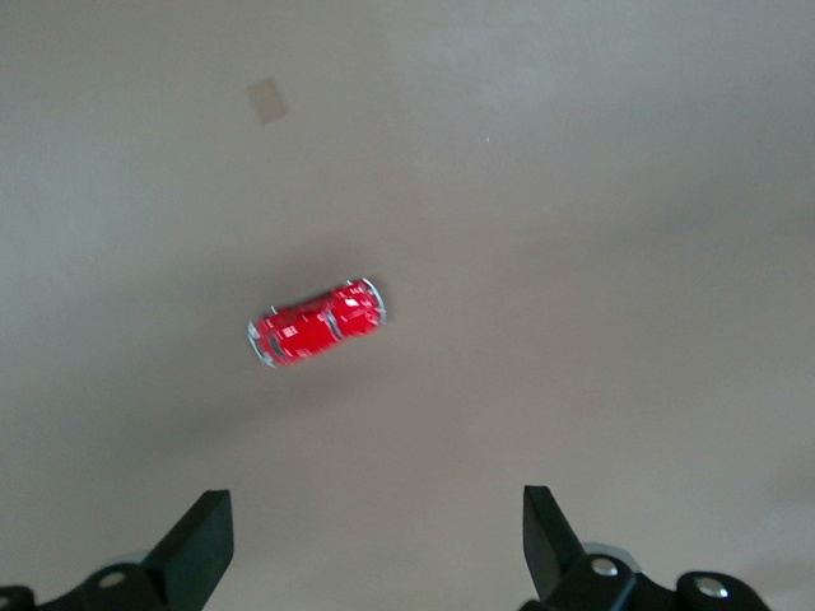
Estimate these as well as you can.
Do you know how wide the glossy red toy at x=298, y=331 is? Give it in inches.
1.8 in
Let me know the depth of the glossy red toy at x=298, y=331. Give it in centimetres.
41.1 cm
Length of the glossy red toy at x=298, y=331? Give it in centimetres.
12.0 cm
